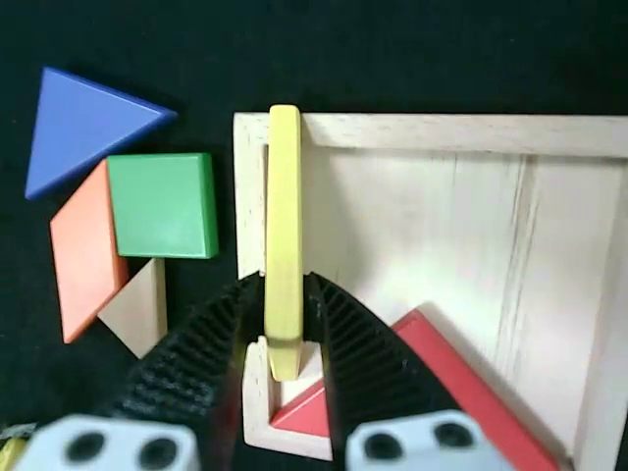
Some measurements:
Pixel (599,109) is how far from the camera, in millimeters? It's about 121mm away.
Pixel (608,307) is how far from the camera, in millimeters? It's about 129mm away.
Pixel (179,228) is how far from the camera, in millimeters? It's about 151mm away.
